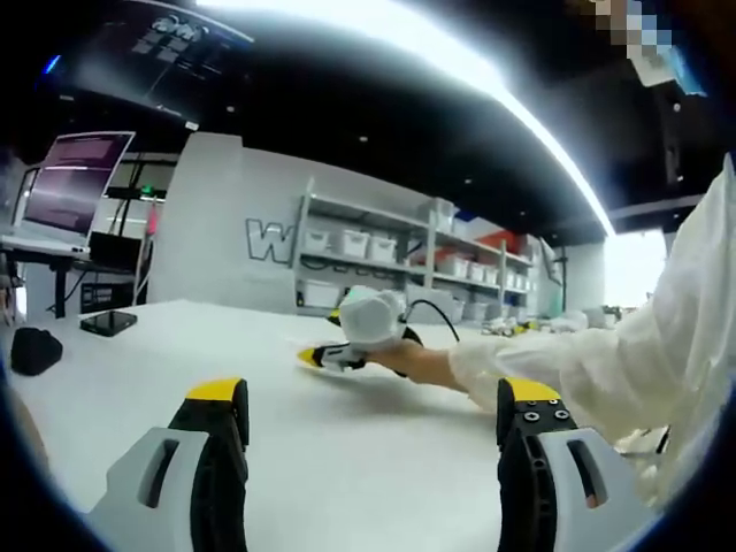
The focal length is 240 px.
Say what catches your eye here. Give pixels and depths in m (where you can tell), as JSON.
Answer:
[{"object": "monitor", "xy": [71, 190]}, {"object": "table", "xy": [173, 358], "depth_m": 0.255}]

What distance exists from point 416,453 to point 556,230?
256.40 inches

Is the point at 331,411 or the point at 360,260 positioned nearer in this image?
the point at 331,411

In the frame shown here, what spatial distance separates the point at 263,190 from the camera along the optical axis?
3.254m

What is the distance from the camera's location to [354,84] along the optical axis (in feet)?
6.928

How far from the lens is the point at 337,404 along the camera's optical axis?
0.863 ft

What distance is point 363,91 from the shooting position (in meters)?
2.211

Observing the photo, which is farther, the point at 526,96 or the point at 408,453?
the point at 526,96

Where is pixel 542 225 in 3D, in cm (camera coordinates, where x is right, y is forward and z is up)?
(405.2, 470.7, 119.4)

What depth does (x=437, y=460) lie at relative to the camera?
155 mm

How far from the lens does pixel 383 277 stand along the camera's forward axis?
4.035 metres

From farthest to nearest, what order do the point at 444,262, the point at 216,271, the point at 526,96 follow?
the point at 444,262
the point at 216,271
the point at 526,96

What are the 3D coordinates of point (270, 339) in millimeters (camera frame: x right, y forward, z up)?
(-255, 552, -159)

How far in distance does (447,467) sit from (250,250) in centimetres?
357.0

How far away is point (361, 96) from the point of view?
229.0cm

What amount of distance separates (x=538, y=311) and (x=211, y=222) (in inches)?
273.91

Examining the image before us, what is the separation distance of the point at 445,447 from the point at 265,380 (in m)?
0.247

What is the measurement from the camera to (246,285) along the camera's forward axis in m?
1.660
